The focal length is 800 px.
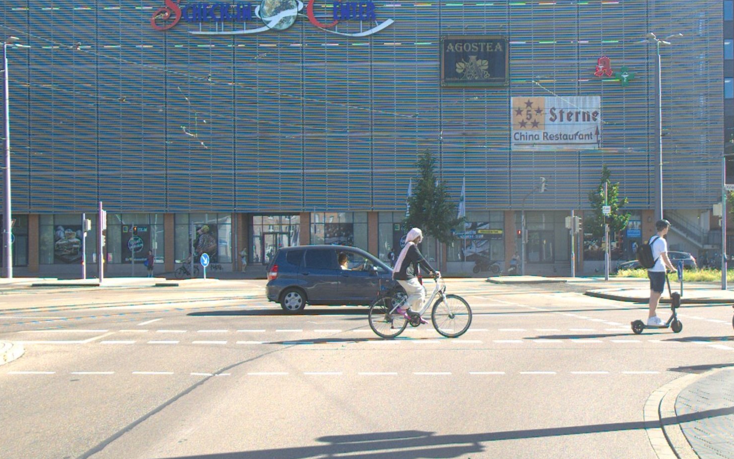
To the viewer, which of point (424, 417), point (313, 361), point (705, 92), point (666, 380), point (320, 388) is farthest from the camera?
point (705, 92)

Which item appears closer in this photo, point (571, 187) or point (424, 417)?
point (424, 417)

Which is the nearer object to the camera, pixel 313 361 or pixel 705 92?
pixel 313 361

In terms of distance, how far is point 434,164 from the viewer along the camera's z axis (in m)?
62.4

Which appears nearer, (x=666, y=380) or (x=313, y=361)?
(x=666, y=380)

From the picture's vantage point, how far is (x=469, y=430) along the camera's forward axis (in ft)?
22.8

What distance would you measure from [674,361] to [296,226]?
2201 inches

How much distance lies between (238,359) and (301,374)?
5.60 feet

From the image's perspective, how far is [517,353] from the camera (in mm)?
11769

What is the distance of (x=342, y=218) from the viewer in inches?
2504

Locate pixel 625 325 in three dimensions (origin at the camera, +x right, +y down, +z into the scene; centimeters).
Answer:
(479, 169, 1458)

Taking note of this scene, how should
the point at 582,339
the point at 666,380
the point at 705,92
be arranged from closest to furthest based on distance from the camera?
the point at 666,380, the point at 582,339, the point at 705,92

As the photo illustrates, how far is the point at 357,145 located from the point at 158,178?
15.7 metres

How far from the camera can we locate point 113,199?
6466 cm

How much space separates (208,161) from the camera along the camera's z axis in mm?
63995

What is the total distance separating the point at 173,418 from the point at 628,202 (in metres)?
58.3

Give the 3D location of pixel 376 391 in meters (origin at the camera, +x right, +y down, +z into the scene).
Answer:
(0.10, 1.67, 8.64)

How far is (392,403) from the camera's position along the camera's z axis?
804 centimetres

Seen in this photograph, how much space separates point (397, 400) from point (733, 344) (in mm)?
7207

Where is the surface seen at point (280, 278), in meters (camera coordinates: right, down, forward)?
(-1.95, 1.07, 18.43)

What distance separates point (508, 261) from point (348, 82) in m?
18.3

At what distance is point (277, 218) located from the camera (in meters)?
66.2

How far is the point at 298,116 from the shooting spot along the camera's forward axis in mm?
63645
